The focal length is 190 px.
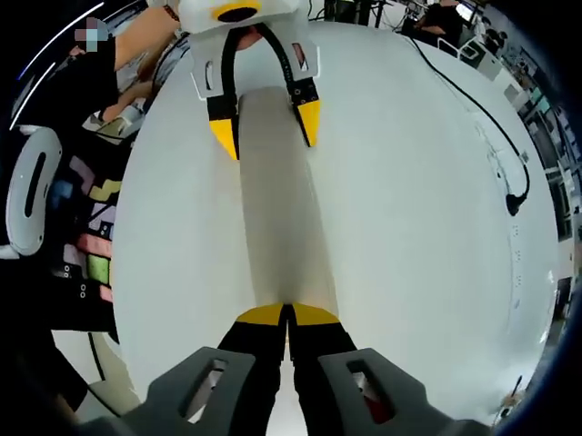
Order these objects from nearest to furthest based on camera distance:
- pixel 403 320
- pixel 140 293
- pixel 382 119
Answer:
pixel 403 320, pixel 140 293, pixel 382 119

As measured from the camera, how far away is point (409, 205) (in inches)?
6.25

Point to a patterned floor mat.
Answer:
(92, 245)

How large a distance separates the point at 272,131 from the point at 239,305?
153 mm

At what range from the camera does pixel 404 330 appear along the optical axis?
0.424 ft

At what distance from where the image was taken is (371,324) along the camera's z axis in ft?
0.44

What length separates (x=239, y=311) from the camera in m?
0.15

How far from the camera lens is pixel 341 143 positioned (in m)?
0.18

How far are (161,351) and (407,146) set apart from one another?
35.7cm

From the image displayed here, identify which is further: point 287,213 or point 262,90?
point 262,90

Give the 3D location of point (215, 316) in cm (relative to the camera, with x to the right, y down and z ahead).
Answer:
(-6.5, 8.8, 14.5)

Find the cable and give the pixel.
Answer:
(508, 195)

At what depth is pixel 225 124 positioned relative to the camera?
0.15 m

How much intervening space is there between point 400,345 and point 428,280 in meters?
0.07

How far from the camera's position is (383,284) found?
0.470 ft

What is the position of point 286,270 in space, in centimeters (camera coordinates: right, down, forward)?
(-0.1, 3.7, 13.1)

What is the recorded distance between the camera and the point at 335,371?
0.05m

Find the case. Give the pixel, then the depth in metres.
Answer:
(276, 218), 0.140 metres

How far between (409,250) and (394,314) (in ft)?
0.20
